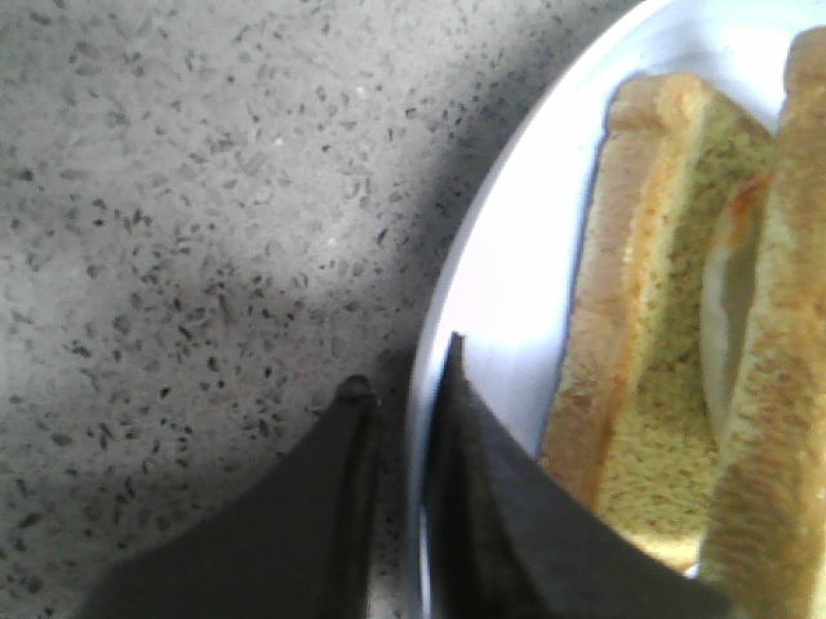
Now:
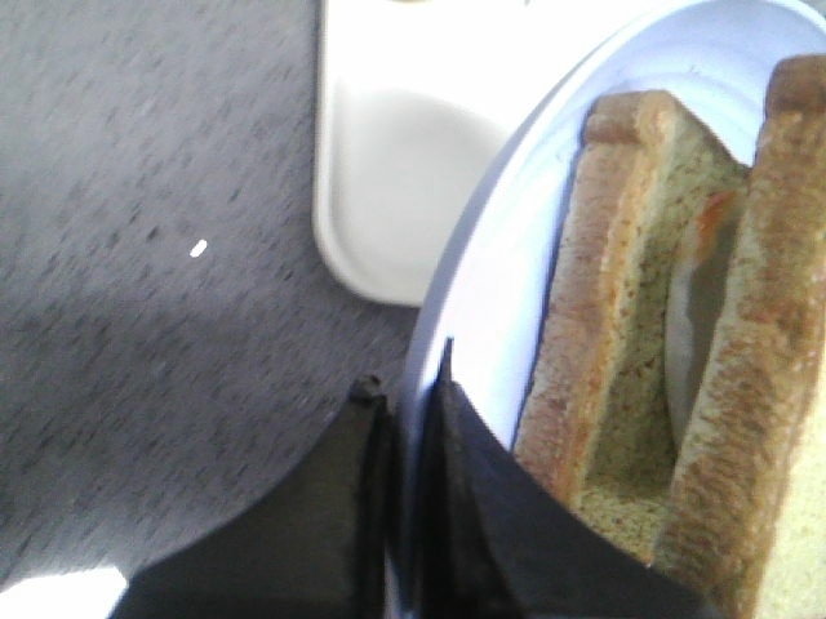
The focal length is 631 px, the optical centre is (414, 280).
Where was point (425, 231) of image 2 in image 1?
out of view
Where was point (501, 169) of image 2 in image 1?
moved
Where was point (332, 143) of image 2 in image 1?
out of view
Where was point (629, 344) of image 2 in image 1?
moved
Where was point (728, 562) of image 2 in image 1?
moved
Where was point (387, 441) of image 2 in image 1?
on the gripper
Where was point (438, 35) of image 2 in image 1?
out of view
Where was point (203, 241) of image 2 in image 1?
out of view
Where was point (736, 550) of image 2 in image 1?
moved
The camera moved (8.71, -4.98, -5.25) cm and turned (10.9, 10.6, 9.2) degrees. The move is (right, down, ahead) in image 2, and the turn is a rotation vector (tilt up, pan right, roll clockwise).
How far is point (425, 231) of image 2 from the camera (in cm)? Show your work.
Match in image 1: out of view, so can't triangulate
Depth by eye ≈ 30.2 cm
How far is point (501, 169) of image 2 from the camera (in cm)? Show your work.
Match in image 1: it moved, so can't triangulate
Depth by eye ≈ 12.0 cm
